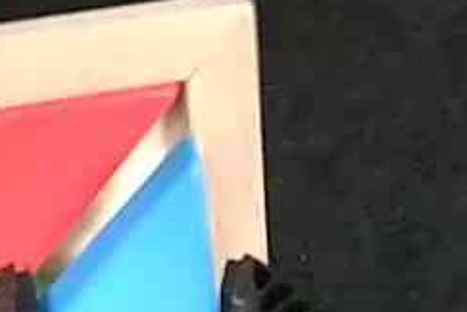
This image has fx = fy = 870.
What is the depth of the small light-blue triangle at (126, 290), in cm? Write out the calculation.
Physical span: about 2.5 cm
Edge pixels: (45, 295), (216, 285)
Span in pixels = sqrt((216 - 45)^2 + (295 - 285)^2) = 171 px
Distance from the camera = focal length * physical span / span in pixels = 870 * 2.5 / 171 = 12.7 cm
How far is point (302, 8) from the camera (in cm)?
13.3
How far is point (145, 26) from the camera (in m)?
0.12
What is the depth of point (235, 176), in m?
0.13
